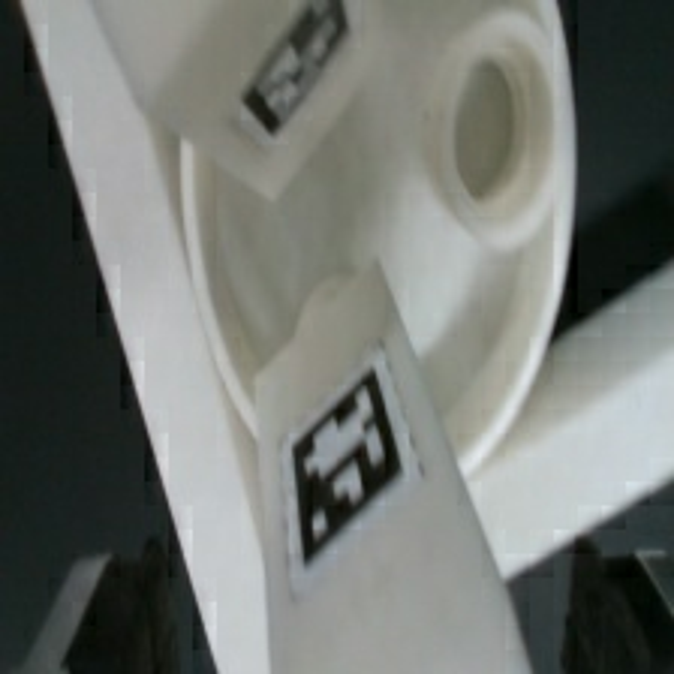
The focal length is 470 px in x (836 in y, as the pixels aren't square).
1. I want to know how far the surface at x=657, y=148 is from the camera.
It's roughly 15.2 centimetres from the lens.
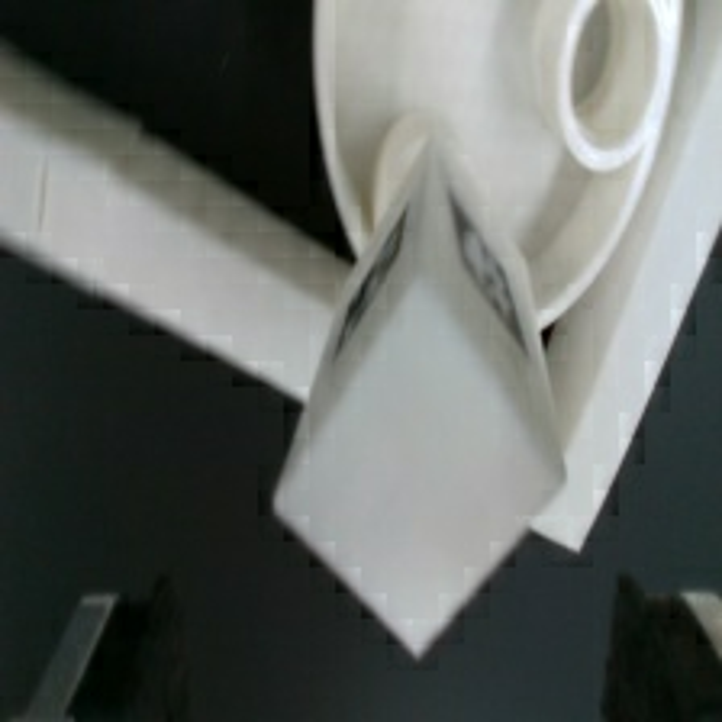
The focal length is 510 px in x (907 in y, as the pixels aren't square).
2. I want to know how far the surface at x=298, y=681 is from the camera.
It's roughly 23.3 centimetres from the lens.
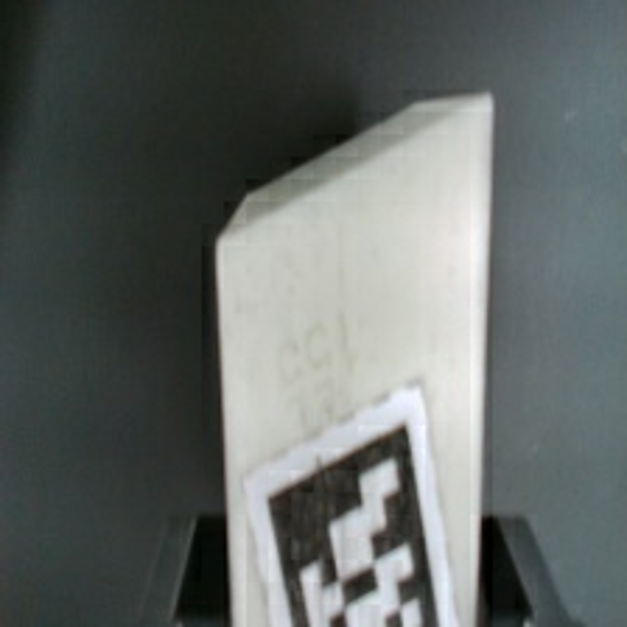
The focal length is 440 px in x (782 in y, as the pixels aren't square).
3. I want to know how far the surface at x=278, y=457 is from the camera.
It's roughly 6.2 centimetres from the lens.
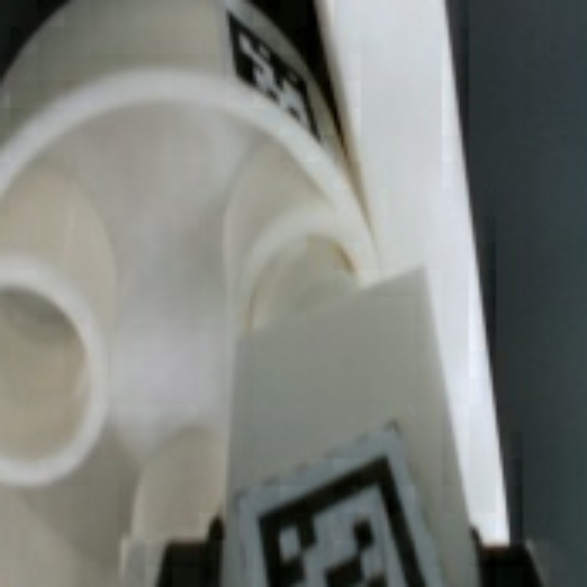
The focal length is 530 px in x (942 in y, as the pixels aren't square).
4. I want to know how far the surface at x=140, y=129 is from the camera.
It's roughly 11.7 centimetres from the lens.
